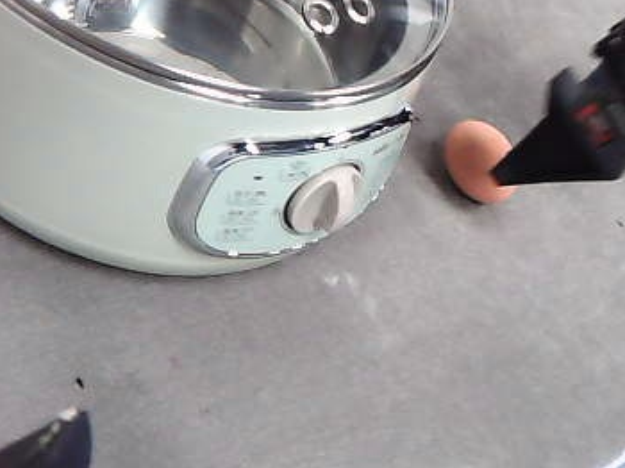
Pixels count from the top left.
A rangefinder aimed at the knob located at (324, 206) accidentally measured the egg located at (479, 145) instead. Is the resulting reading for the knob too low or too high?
too high
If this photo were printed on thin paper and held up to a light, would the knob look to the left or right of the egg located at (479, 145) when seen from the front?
left
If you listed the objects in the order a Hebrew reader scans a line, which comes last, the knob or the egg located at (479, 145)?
the knob
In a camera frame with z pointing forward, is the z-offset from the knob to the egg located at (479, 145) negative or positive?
positive
